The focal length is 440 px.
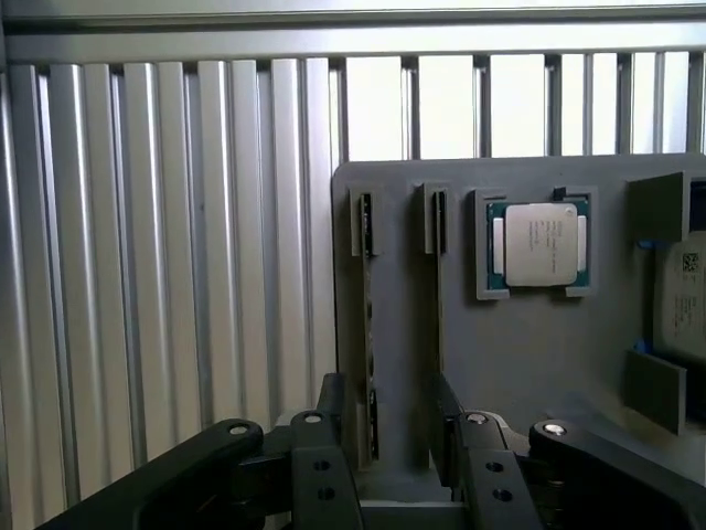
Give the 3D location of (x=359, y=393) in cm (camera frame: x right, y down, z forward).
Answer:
(0.4, 6.9, 24.4)

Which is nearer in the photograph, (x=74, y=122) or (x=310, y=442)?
(x=310, y=442)

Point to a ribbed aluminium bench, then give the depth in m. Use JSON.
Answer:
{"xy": [167, 277], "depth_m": 0.244}

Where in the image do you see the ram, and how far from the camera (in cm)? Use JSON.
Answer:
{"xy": [366, 320], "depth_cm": 21.9}

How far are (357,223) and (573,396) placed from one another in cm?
15.7

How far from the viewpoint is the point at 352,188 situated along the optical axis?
212 mm

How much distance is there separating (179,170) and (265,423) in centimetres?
15.1

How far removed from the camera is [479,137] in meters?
0.24

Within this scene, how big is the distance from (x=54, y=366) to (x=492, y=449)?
0.25 m

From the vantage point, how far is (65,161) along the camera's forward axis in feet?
0.78

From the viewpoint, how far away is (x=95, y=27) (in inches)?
9.28

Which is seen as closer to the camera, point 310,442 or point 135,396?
point 310,442

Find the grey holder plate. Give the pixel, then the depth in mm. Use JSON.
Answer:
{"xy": [519, 366], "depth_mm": 241}

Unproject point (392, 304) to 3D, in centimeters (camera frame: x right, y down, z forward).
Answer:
(2.2, 1.9, 23.8)

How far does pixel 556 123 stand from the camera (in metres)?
0.24

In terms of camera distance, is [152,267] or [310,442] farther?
[152,267]

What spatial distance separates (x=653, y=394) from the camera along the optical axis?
0.22 m

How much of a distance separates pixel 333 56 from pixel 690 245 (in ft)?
0.67

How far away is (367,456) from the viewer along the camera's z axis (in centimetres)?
22.3

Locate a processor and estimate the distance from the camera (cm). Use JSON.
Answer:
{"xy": [541, 246], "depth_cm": 22.2}

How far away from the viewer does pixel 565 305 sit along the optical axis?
239 millimetres
